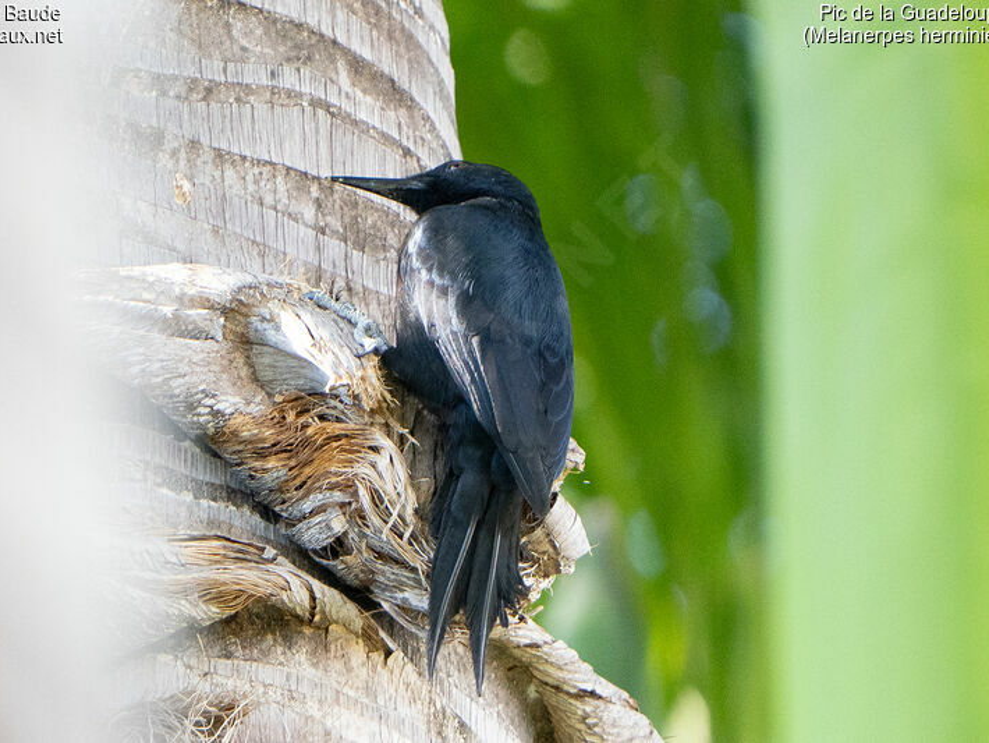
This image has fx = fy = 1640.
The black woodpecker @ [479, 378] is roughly 7.3 centimetres across.
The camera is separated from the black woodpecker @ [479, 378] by 69.0 centimetres.
